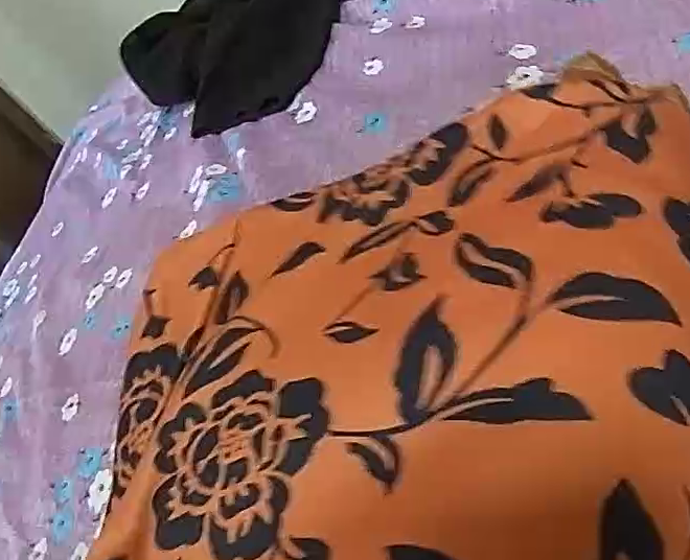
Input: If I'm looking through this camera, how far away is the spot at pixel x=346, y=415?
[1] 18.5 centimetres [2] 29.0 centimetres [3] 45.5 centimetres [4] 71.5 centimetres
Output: [1] 18.5 centimetres
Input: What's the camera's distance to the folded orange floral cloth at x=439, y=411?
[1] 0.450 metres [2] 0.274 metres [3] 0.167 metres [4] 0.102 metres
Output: [3] 0.167 metres
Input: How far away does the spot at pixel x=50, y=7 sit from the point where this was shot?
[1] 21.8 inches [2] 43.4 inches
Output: [2] 43.4 inches
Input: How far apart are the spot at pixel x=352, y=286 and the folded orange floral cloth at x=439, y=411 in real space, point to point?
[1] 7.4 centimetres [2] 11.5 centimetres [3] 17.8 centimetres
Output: [1] 7.4 centimetres
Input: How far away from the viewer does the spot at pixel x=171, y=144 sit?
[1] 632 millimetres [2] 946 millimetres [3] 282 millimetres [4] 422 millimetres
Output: [1] 632 millimetres
